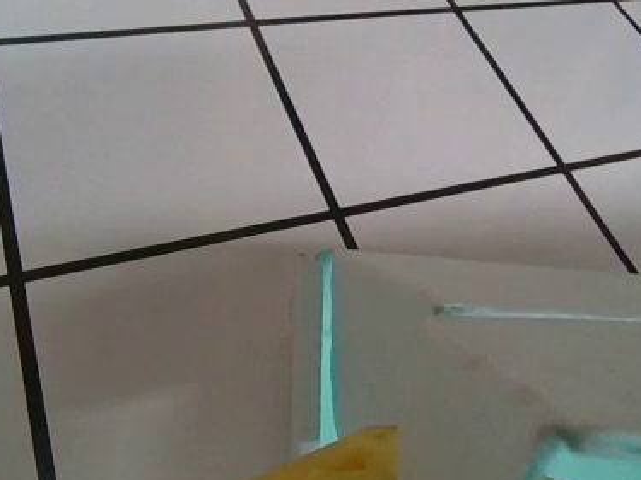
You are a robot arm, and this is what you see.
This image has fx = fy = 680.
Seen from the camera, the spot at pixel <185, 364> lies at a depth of 0.19 m.
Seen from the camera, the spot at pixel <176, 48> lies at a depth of 0.27 m.
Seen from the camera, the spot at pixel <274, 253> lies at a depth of 0.22 m.
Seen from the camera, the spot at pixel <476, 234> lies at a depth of 0.24 m.
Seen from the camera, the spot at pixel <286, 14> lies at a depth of 0.29 m.
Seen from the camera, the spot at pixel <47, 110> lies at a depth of 0.24 m.
